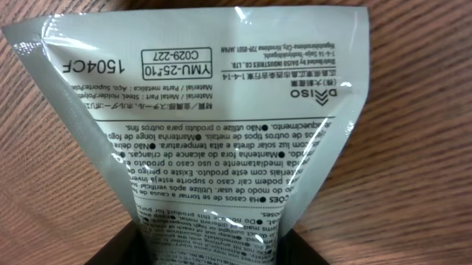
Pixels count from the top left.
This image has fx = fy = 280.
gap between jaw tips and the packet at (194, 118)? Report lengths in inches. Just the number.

1.8

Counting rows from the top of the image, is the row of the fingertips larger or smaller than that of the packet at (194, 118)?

larger

